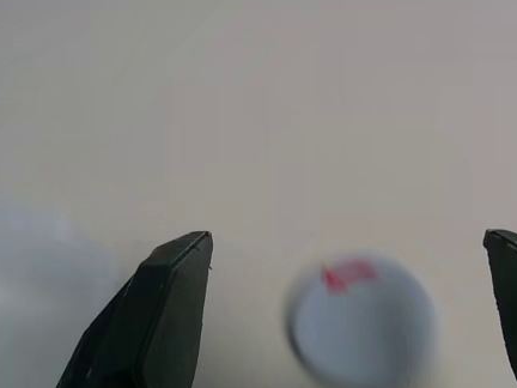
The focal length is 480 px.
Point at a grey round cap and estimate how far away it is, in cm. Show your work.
Position in the image: (363, 321)
Opposite edges: (285, 305), (429, 343)
Size in the image = √((429 − 285)² + (343 − 305)²) = 149 px
Actual size ≈ 5.2 cm
Distance from the camera = focal length × actual size ÷ size in the image = 480 × 5.2 ÷ 149 = 16.8 cm
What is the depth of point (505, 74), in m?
0.245
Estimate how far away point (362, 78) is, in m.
0.249
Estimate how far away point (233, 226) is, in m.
0.195
